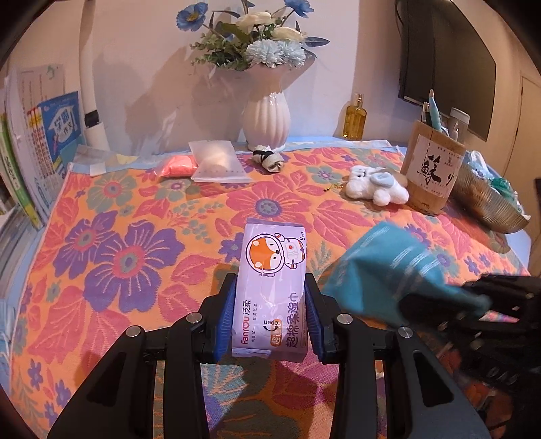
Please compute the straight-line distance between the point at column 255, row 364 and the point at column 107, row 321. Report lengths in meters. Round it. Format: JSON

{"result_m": 0.12}

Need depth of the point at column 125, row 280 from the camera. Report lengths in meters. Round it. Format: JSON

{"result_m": 0.15}

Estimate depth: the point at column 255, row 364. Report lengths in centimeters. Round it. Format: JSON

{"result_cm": 11}

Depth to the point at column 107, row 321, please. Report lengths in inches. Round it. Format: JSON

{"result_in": 5}

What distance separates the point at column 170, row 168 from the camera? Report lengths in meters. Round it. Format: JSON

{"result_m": 0.27}

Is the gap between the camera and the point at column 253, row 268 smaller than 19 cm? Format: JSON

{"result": true}

